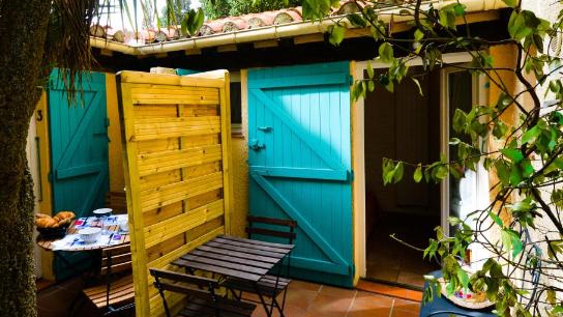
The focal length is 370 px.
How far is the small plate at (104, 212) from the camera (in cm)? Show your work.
Endpoints: (92, 212), (113, 211)
Physical span ≈ 19.9 cm
Span in pixels = sqrt((113 - 92)^2 + (212 - 211)^2) = 21 px
Depth = focal length * physical span / span in pixels = 370 * 19.9 / 21 = 350.6 cm
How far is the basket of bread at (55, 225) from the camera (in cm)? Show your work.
Endpoints: (34, 218), (75, 218)
Physical span ≈ 34.8 cm
Span in pixels = 75 - 34 = 41 px
Depth = focal length * physical span / span in pixels = 370 * 34.8 / 41 = 314.0 cm
